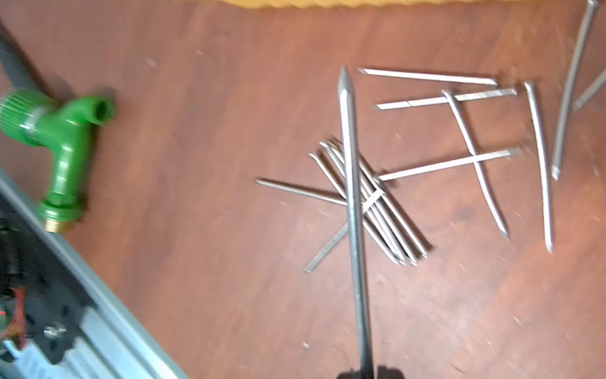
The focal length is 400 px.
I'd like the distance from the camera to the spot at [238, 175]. 10.4 inches.
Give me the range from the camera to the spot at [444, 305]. 7.9 inches.
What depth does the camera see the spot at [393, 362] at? 8.6 inches.
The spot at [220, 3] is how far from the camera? 10.1 inches.
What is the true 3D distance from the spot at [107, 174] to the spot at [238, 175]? 4.8 inches.
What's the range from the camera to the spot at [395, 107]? 8.0 inches.
